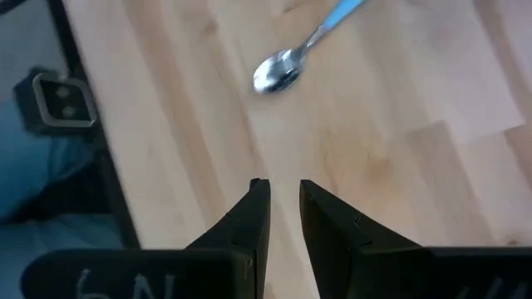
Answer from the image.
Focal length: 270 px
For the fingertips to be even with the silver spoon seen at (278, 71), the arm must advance 121 mm.
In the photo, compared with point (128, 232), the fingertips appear higher.
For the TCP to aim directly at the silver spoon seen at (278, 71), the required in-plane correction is 0 mm to the left and 38 mm up.
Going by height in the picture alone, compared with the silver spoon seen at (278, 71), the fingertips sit lower.
